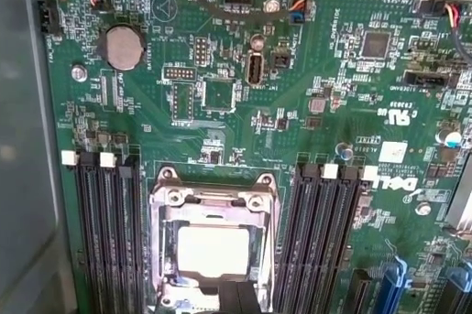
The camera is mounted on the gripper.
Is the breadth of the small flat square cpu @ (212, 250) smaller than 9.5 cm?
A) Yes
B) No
A
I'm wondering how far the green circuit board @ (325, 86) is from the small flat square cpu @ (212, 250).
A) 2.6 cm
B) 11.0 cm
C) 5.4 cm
B
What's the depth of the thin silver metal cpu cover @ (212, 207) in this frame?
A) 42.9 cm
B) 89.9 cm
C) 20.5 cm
C
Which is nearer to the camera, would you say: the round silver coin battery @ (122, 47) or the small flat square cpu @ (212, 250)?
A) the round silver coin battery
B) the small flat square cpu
A
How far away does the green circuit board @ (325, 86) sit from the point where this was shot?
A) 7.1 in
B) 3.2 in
A
